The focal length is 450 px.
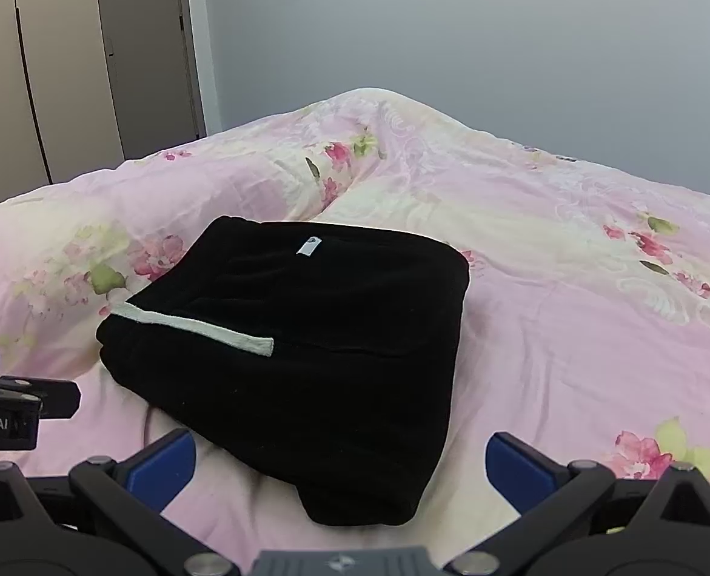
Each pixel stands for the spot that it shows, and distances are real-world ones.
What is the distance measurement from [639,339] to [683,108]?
158.8 centimetres

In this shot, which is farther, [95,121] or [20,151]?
[95,121]

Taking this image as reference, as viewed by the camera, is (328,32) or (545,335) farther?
(328,32)

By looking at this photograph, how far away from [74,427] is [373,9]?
237.7cm

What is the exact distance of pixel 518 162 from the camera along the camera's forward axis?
0.841m

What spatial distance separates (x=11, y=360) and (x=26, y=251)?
117 millimetres

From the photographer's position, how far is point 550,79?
1.667 meters

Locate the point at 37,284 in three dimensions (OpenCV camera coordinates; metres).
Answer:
(-0.308, -0.011, 0.366)

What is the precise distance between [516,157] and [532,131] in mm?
1155

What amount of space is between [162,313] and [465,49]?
1.979 m

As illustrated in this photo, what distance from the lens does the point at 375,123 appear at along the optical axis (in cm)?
91.3

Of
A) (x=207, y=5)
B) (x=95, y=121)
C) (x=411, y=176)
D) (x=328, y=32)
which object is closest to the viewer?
(x=411, y=176)

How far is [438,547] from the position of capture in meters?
0.256

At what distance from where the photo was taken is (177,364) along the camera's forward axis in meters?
0.341

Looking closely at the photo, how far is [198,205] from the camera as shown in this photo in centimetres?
55.0

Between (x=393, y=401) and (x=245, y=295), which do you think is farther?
(x=245, y=295)

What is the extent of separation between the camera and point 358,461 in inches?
10.72

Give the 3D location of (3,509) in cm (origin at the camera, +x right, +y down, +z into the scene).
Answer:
(-7.2, 4.3, 6.4)

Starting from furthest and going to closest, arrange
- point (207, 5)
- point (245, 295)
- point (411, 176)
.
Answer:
point (207, 5)
point (411, 176)
point (245, 295)

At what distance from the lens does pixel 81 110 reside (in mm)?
1904

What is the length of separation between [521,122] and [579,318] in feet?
5.474

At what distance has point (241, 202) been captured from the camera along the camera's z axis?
60.7 centimetres

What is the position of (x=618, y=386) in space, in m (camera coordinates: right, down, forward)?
(0.247, 0.087, 0.369)
